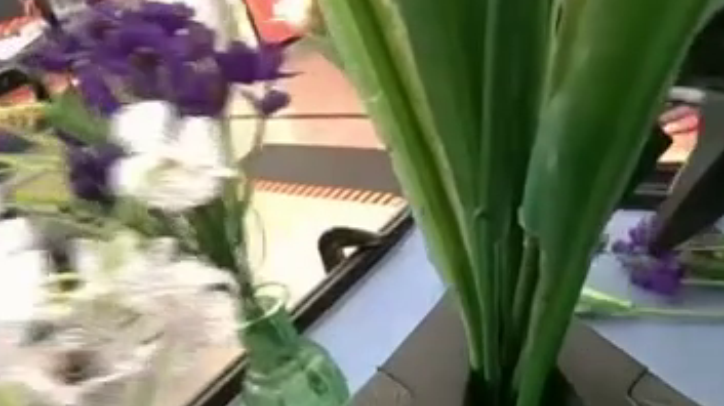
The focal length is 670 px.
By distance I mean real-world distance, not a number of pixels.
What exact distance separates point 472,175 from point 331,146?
3.683m

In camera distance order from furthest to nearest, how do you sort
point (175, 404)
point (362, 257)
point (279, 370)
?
1. point (362, 257)
2. point (175, 404)
3. point (279, 370)

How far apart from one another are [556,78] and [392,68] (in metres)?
0.017

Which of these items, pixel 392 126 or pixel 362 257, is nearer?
pixel 392 126

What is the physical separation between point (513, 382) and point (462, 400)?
0.011m

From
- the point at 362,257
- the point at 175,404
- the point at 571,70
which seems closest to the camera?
the point at 571,70

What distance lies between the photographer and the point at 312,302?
26.31 inches

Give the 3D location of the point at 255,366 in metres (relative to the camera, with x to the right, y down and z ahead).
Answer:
(-0.071, 0.111, 0.463)

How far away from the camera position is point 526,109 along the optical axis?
6.7 centimetres

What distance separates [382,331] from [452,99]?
22.05 inches

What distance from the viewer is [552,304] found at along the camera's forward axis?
71mm

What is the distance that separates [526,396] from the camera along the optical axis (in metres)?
0.076

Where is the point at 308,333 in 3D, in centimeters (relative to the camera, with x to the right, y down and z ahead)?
(-4.9, 12.5, 64.9)

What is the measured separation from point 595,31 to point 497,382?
4.1cm

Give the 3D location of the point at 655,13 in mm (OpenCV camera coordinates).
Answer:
(27, -17, 58)

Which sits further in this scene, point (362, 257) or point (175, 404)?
point (362, 257)

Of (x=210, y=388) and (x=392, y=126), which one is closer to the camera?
(x=392, y=126)

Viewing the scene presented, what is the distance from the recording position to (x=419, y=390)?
2.75 inches

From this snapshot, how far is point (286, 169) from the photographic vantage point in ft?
11.968

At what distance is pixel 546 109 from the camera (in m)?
0.066

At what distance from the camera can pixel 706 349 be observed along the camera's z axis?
460mm

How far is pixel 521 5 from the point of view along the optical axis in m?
0.063
